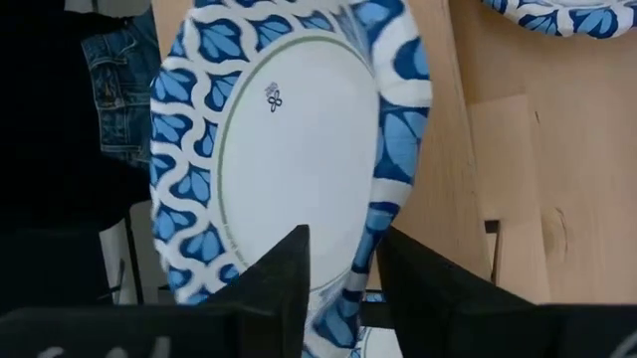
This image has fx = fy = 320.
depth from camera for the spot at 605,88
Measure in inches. approximately 8.9 in
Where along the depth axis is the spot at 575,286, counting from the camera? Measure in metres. approximately 0.246 m
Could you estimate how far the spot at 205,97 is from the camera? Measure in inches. approximately 6.1 in
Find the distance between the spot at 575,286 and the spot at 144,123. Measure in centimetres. approximately 56.1 cm
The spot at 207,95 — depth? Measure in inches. approximately 6.1 in
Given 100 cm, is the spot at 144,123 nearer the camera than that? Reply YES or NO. YES
